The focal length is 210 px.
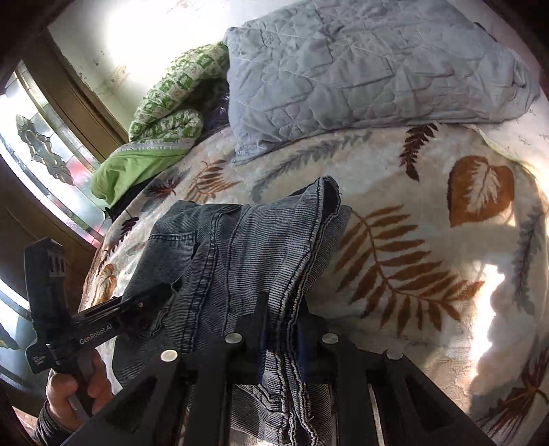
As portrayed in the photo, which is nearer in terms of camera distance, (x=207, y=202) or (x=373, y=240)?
(x=373, y=240)

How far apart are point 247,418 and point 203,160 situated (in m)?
0.512

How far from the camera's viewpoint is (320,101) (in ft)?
0.873

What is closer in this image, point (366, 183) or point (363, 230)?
point (363, 230)

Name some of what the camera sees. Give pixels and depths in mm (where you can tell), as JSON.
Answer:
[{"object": "pants", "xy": [240, 253], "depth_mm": 152}, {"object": "window", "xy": [41, 164]}]

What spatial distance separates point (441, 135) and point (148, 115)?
25.98 inches

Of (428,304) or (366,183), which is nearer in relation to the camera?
(428,304)

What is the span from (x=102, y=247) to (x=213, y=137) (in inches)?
18.21

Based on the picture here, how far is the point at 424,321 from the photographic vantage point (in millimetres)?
133

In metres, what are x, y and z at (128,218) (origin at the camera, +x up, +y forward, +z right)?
(0.065, 0.471, -0.409)

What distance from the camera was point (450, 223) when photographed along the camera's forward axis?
0.171m

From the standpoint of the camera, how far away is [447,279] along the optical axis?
0.144 metres

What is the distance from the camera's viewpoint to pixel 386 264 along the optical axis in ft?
0.603

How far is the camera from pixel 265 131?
0.341 metres

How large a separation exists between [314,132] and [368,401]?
1.223 feet

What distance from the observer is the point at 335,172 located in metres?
0.276

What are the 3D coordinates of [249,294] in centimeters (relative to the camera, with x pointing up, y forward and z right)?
(-3.6, 13.9, -2.0)

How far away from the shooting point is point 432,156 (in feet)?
0.720
